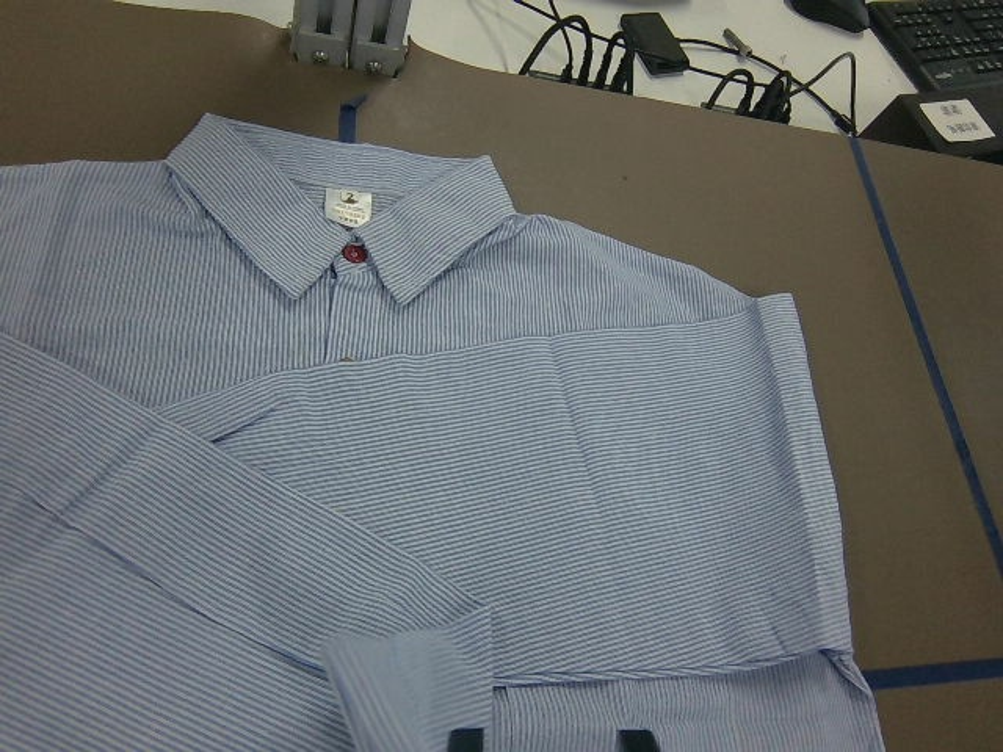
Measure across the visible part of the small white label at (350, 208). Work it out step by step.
True size ≈ 2.7 cm
Endpoints: (325, 208), (372, 208)
Apparent size = 372 - 325 = 47 px
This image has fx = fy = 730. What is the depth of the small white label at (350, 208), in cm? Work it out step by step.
Depth = focal length * true size / apparent size = 730 * 2.7 / 47 = 41.9 cm
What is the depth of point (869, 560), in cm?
41.2
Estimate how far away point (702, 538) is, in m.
0.390
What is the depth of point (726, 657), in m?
0.354
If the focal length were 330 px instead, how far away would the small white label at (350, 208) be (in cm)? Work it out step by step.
Depth = focal length * true size / apparent size = 330 * 2.7 / 47 = 19.0 cm
